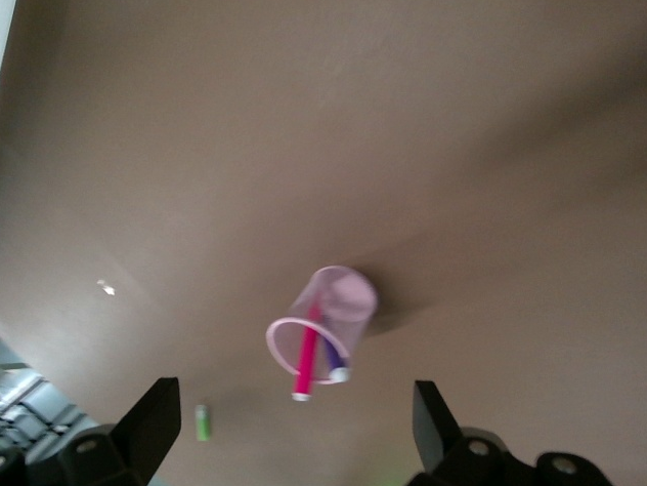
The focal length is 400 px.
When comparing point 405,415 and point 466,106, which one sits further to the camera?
point 405,415

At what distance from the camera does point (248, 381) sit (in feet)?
2.181

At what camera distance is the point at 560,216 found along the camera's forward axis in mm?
317

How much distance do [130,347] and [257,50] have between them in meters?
0.665

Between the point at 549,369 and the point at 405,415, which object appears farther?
the point at 405,415

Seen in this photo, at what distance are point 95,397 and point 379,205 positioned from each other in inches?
40.95

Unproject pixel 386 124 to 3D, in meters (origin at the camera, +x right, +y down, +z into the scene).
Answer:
(0.054, -0.101, 0.339)

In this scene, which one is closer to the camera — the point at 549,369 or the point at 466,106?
the point at 466,106

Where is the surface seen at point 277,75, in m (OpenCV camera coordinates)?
(-0.041, -0.151, 0.357)

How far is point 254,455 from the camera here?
81.6 centimetres

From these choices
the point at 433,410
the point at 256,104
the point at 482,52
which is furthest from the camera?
the point at 256,104

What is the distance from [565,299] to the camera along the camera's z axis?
1.153ft

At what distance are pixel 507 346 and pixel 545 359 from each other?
0.122 feet

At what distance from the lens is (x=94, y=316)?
78.7 cm

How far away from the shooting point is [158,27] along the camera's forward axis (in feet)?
1.255

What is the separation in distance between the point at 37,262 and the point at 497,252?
826 mm

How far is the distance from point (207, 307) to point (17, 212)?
1.325ft

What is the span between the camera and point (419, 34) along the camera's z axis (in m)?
0.292

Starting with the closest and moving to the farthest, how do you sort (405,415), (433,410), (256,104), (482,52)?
(433,410), (482,52), (256,104), (405,415)

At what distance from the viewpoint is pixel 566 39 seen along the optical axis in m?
0.257

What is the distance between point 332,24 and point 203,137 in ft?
0.626

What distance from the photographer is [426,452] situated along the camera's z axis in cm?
12.7

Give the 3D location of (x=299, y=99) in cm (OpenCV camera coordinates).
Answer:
(-2.2, -13.0, 36.1)
